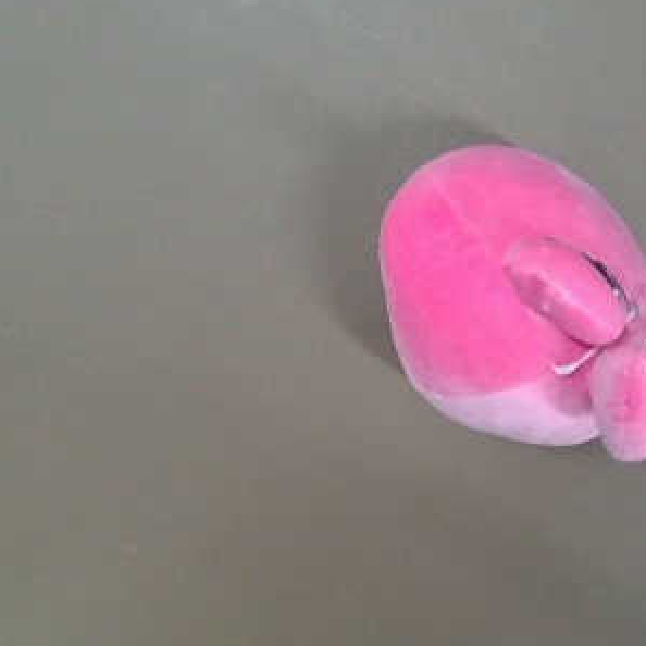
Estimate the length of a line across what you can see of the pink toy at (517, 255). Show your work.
Physical size ≈ 16.4 cm
Opposite edges: (510, 148), (530, 441)
Apparent size = √((530 − 510)² + (441 − 148)²) = 294 px
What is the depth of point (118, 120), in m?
0.533
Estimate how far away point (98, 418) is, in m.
0.593
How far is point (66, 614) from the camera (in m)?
0.640
